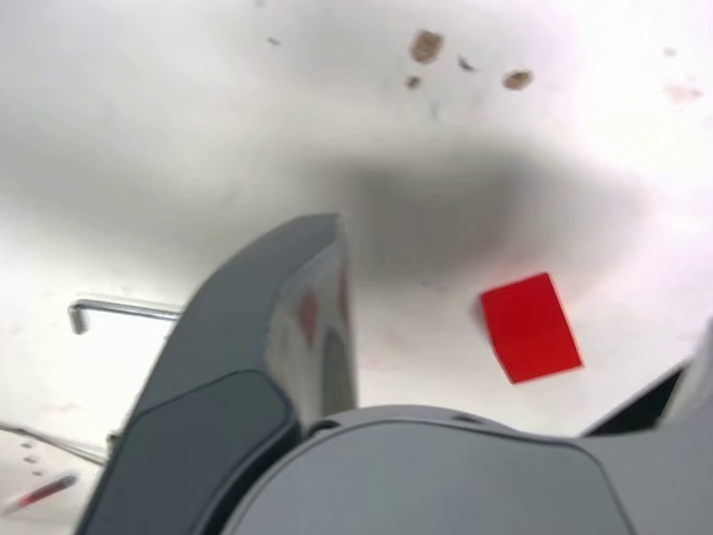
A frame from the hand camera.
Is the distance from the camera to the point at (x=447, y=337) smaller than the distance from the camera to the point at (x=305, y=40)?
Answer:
No
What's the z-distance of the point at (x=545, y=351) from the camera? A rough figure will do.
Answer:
The point at (x=545, y=351) lies at roughly 10 in from the camera.
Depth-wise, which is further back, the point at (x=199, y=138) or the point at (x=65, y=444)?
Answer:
Of the point at (x=199, y=138) and the point at (x=65, y=444), the one with the larger depth is the point at (x=65, y=444).
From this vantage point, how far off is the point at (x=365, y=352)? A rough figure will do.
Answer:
The estimated depth of the point at (x=365, y=352) from the camera is 13 in.
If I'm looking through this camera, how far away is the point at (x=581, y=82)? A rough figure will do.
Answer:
Measured from the camera, the point at (x=581, y=82) is 8 in away.
